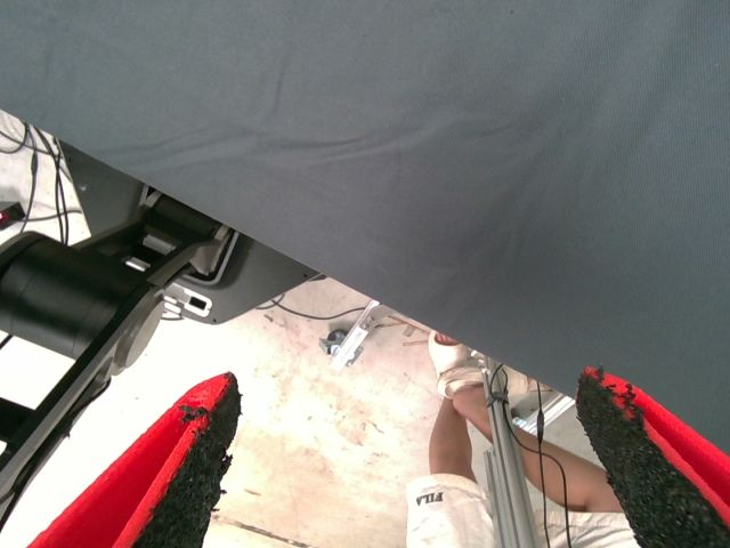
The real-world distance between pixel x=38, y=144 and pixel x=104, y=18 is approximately 128.6 cm.
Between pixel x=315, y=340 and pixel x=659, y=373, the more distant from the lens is pixel x=315, y=340.
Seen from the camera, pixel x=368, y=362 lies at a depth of 155.5 cm.
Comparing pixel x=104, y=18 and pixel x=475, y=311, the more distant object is pixel x=475, y=311.
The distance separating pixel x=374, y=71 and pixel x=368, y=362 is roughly 138.9 cm.
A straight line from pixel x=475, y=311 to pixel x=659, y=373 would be 15.1 cm long.
